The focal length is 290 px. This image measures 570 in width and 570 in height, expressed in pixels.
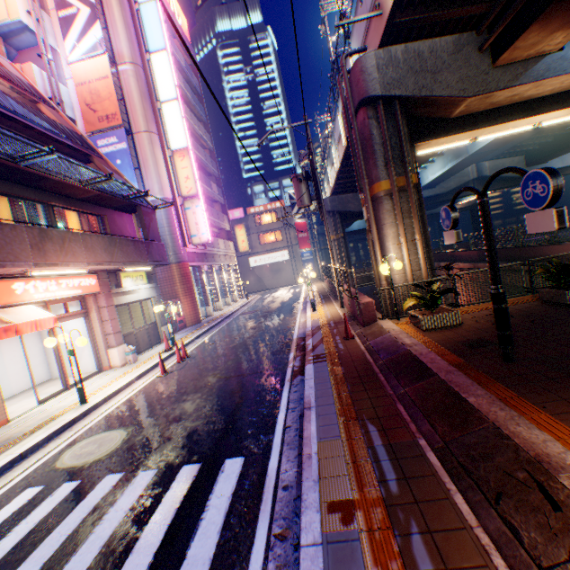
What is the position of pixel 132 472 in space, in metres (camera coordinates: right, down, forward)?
(-2.67, 3.29, 5.04)

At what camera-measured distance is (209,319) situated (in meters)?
21.8

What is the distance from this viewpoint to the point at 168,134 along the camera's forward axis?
68.6ft

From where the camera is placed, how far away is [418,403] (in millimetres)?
4842

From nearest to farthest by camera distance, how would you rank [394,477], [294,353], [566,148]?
[394,477] → [294,353] → [566,148]

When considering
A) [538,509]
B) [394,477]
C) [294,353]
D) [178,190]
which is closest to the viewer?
[538,509]

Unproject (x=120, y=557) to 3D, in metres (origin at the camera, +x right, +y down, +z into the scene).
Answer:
(-1.95, 3.24, 3.42)

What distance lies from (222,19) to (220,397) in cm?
9177

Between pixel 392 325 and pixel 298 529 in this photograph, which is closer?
pixel 298 529

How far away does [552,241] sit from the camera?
14573mm

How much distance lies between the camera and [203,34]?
6972cm

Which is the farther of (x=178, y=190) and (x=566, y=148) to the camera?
(x=566, y=148)

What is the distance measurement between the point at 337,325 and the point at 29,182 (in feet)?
39.6

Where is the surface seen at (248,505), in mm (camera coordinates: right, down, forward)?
(-479, 2916, 3798)

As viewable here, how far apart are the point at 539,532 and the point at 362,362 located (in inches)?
190

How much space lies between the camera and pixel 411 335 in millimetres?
7974

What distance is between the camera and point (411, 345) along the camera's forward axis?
7.10 meters

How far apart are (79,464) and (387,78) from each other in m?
13.5

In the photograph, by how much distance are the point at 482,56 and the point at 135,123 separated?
19.5 meters

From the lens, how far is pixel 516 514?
267 cm

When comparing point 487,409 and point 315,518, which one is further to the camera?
point 487,409

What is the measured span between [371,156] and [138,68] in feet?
61.1

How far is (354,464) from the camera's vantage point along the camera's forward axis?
12.6ft
